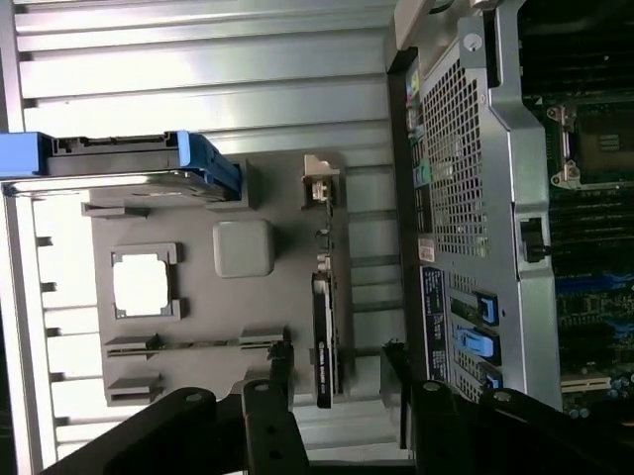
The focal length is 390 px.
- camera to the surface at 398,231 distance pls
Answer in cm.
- ~33.0 cm
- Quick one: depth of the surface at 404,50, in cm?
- ~28.5 cm
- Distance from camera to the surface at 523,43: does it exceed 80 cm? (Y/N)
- N
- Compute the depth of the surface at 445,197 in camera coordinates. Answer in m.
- ~0.259 m
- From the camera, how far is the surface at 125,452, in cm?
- ~7.5 cm
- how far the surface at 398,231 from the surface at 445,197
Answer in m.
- ~0.075 m
